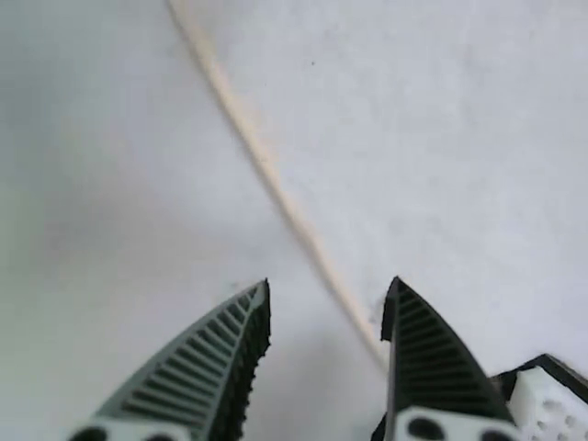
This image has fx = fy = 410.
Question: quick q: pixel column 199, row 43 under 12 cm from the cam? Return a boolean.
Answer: false

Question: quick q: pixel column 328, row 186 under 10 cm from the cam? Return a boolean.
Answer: false

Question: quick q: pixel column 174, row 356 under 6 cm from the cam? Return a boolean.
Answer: false

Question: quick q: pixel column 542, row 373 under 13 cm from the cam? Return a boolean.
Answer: false

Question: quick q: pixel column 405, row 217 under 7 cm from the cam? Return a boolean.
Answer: false

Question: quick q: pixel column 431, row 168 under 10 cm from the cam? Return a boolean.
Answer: false

